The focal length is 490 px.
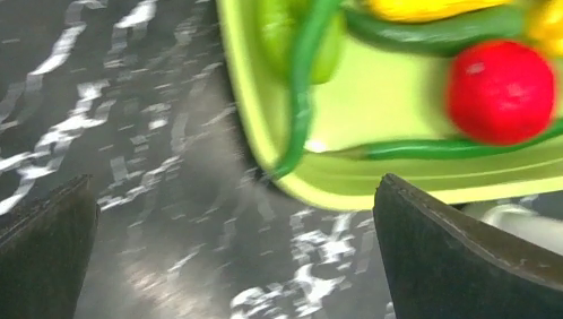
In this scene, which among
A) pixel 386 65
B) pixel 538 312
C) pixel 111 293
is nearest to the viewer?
pixel 538 312

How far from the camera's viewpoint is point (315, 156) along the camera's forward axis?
0.377m

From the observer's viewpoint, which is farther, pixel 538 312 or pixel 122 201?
pixel 122 201

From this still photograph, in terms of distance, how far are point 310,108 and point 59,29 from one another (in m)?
0.205

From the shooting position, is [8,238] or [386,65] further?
[386,65]

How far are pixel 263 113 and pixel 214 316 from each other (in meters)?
0.165

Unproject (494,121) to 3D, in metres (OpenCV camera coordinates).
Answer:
(0.141, -0.026, 0.336)

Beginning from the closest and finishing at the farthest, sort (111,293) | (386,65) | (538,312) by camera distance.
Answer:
(538,312)
(111,293)
(386,65)

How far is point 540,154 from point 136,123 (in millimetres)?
305

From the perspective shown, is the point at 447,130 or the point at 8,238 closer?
the point at 8,238

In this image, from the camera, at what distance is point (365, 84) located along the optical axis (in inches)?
15.15

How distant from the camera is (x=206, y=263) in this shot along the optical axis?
372mm

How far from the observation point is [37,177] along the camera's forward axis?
0.354m

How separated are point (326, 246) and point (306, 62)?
5.88 inches

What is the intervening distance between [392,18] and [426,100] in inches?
2.81

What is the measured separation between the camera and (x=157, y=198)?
367 mm

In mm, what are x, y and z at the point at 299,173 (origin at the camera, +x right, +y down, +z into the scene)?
(10, 9, 318)

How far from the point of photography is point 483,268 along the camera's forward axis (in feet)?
0.284

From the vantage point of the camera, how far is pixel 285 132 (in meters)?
0.335

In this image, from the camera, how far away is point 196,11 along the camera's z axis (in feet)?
1.212

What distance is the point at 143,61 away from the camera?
364mm

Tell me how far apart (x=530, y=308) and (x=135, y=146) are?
327 mm

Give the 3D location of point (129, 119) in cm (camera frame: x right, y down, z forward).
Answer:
(-11.6, -3.0, 36.3)
